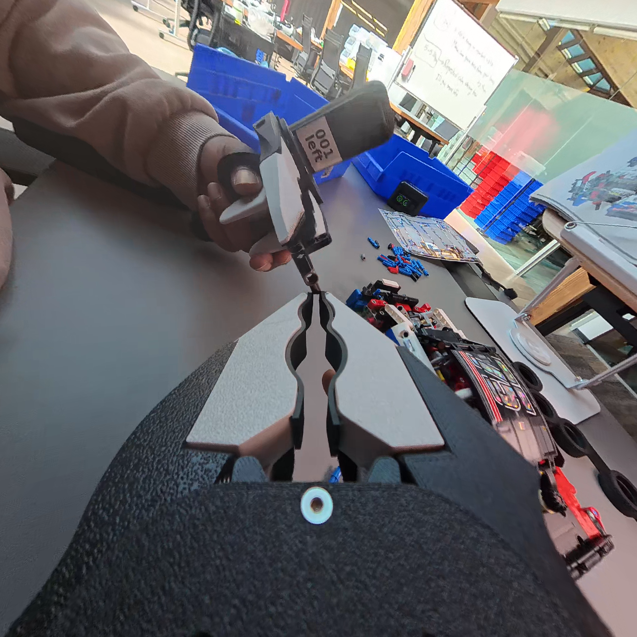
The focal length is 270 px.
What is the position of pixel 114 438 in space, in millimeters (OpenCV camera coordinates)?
(-107, 63, 141)

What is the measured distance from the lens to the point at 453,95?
8.214 ft

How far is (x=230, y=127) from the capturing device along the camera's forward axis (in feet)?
1.21

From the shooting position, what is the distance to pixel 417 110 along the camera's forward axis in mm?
3237

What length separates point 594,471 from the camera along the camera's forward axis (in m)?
0.31

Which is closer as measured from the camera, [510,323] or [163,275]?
[163,275]

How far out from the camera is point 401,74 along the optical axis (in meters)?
2.38

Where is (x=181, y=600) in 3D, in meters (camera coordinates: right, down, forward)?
(-0.020, 0.041, 0.039)

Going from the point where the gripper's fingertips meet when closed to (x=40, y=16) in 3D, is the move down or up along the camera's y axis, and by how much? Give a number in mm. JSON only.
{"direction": "up", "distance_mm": 228}

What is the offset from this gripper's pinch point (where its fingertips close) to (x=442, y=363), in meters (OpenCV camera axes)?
(0.104, 0.052, 0.071)

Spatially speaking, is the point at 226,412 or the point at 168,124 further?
the point at 168,124

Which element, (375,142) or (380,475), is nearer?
(380,475)

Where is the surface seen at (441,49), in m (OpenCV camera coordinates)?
(1.051, -2.293, 2.279)

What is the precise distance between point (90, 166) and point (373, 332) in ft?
1.07

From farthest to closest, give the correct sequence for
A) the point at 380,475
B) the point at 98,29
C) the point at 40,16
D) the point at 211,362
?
the point at 98,29, the point at 40,16, the point at 211,362, the point at 380,475

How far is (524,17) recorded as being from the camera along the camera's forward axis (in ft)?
12.96

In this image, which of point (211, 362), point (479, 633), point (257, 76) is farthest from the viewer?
point (257, 76)

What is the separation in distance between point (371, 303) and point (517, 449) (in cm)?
16.6

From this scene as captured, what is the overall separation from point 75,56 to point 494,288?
0.70 meters

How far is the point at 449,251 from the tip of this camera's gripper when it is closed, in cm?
48.3

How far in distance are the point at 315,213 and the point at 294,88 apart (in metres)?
0.56

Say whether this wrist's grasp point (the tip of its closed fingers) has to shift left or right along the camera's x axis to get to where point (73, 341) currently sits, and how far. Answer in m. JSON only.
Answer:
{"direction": "left", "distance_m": 0.148}

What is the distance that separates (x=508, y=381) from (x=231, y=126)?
44.1cm

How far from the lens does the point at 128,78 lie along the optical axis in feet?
0.74

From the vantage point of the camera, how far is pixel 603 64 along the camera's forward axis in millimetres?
3449

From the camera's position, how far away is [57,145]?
9.78 inches
